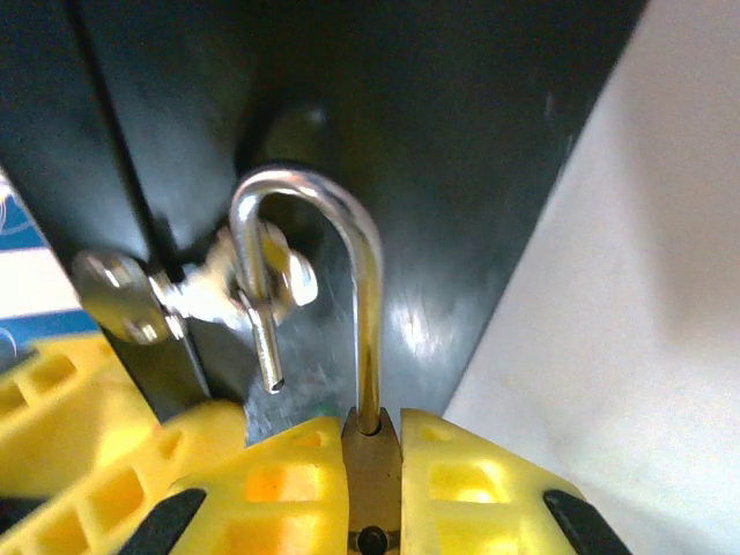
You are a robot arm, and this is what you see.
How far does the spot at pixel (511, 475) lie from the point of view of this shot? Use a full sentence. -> The camera sees the spot at pixel (511, 475) at a depth of 6.8 centimeters.
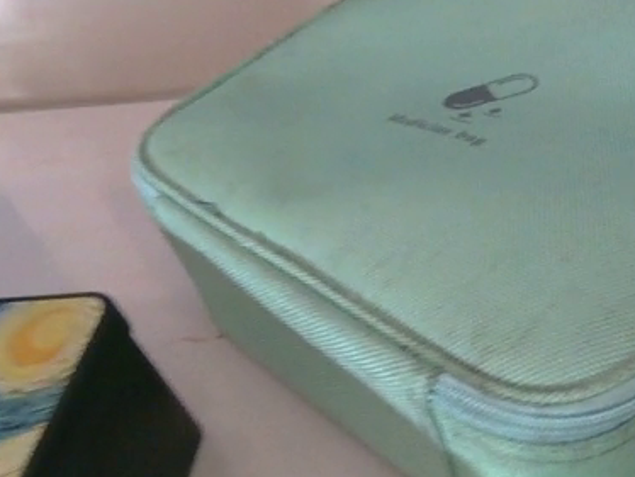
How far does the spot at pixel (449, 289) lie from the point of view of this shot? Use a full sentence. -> The camera sees the spot at pixel (449, 289) at a depth of 19.5 centimeters.
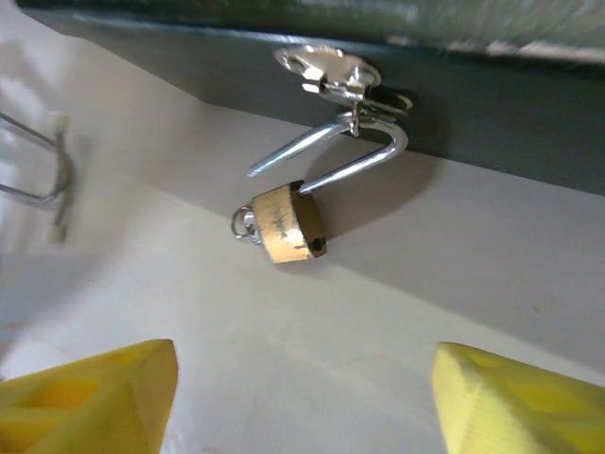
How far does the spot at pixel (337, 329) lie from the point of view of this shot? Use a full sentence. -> The camera sees the spot at pixel (337, 329) at a depth of 14.8 centimeters.
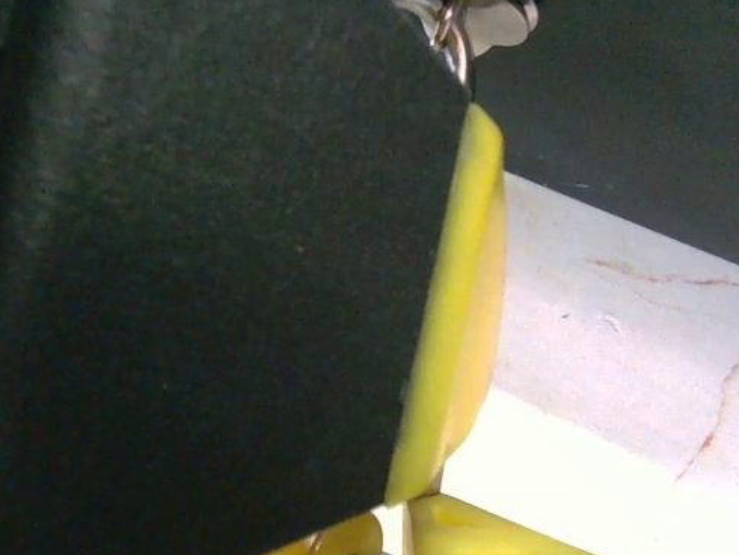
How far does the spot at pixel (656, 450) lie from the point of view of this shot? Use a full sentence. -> The camera sees the spot at pixel (656, 450) at a depth of 12.5 centimeters.
